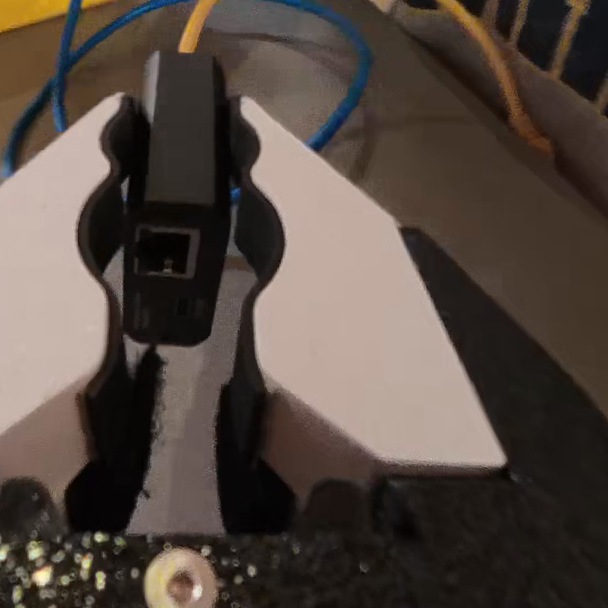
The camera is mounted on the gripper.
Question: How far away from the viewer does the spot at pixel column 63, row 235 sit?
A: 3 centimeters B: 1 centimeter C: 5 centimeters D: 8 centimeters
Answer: D

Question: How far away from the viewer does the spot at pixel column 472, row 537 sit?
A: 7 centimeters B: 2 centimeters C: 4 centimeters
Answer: A

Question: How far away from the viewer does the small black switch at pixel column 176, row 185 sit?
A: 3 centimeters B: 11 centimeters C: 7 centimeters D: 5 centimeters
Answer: B

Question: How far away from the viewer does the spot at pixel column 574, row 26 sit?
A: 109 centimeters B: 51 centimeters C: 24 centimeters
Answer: C

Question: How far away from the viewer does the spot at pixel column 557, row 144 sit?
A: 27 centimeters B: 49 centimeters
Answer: A

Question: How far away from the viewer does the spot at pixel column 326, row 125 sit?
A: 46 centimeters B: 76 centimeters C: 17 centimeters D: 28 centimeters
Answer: D

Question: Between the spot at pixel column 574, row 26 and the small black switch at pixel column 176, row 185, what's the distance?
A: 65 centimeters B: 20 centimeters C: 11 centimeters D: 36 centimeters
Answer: B

